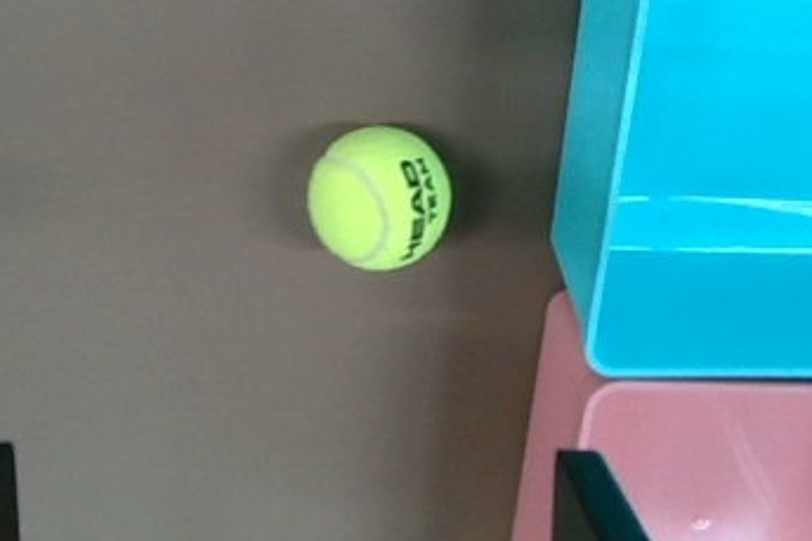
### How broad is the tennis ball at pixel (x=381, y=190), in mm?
Around 65 mm, I'd say.

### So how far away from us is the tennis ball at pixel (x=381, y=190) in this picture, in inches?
The depth is 15.8 in.

